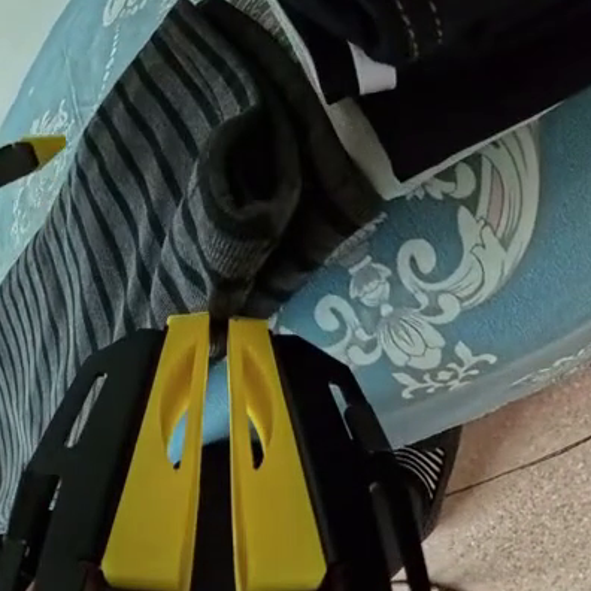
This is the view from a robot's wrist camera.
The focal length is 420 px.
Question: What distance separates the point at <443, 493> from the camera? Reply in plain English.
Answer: From the lens, the point at <443, 493> is about 598 mm away.

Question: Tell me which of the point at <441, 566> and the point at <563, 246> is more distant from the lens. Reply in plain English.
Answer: Between the point at <441, 566> and the point at <563, 246>, the greater distance from the camera belongs to the point at <441, 566>.

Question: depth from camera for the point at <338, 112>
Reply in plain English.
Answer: The depth of the point at <338, 112> is 161 mm.

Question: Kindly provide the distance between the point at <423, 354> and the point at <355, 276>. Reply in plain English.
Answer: The direct distance between the point at <423, 354> and the point at <355, 276> works out to 48 mm.

